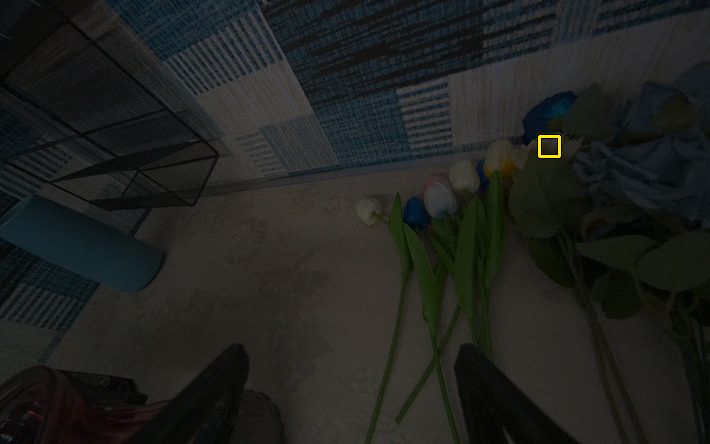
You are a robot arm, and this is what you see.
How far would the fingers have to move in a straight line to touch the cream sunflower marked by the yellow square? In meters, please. 0.281 m.
